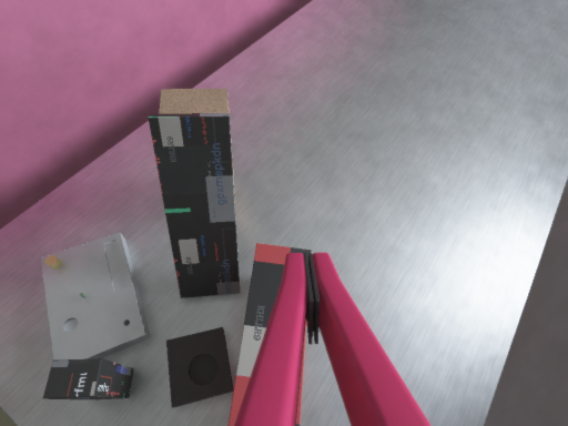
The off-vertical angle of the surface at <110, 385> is 0°.
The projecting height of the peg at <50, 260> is 1.5 centimeters.
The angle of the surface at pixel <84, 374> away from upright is 90°.
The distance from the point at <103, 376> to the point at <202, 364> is 11.6 centimeters.
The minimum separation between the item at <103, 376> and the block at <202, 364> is 4.6 centimeters.
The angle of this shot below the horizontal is 60°.
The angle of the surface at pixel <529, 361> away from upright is 0°.
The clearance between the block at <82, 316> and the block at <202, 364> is 2.6 centimeters.
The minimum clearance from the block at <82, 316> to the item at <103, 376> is 1.0 centimeters.
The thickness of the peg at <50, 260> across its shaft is 1.4 centimeters.
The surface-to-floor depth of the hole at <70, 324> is 0.7 centimeters.
